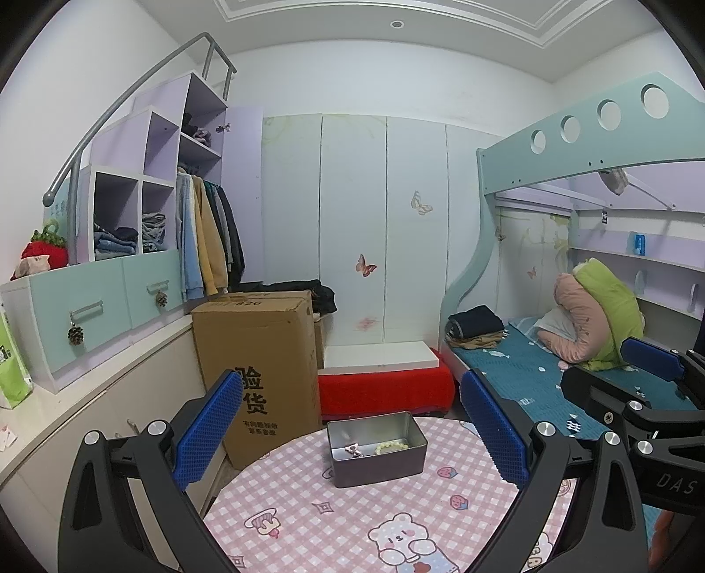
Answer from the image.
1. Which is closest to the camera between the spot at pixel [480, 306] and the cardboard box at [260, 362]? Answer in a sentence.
Out of the spot at pixel [480, 306] and the cardboard box at [260, 362], closest to the camera is the cardboard box at [260, 362].
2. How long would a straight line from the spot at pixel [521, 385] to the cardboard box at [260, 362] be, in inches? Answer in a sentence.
A string stretched from the spot at pixel [521, 385] to the cardboard box at [260, 362] would measure 44.9 inches.
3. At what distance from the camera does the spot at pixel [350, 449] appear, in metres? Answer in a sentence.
Relative to the camera, the spot at pixel [350, 449] sits at a depth of 0.428 metres.
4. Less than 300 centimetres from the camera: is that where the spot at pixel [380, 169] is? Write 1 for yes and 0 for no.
1
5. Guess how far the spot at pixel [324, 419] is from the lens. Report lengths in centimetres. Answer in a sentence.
From the lens, the spot at pixel [324, 419] is about 143.1 centimetres away.
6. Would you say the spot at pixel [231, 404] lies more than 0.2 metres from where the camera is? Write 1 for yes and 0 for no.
0
